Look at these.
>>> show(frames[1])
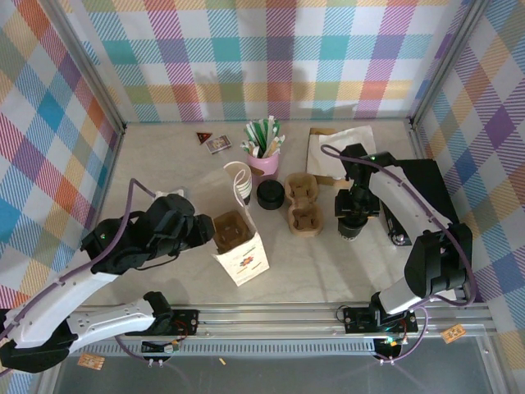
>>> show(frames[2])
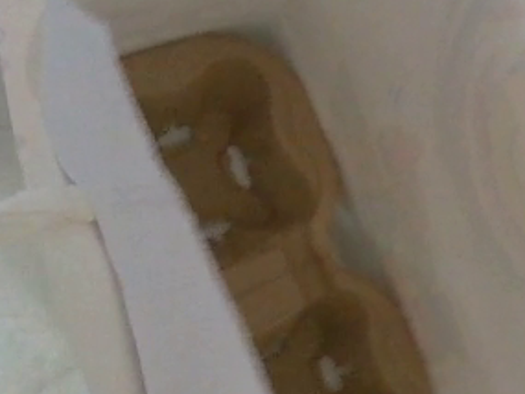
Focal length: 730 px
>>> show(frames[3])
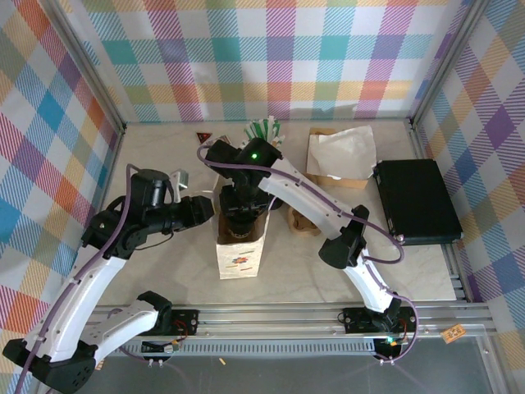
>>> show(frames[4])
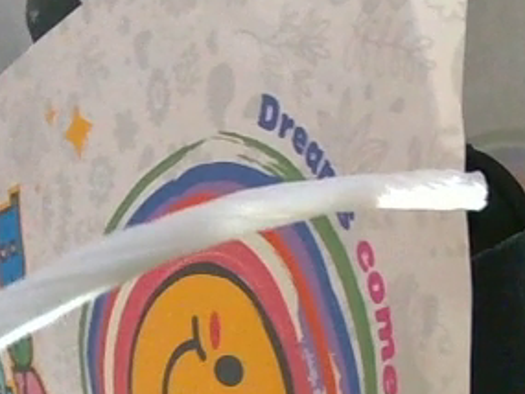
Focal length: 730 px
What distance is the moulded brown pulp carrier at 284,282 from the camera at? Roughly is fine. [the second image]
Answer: 33 centimeters from the camera.
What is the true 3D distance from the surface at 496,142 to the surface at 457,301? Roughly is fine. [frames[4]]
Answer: That's roughly 35 centimeters.
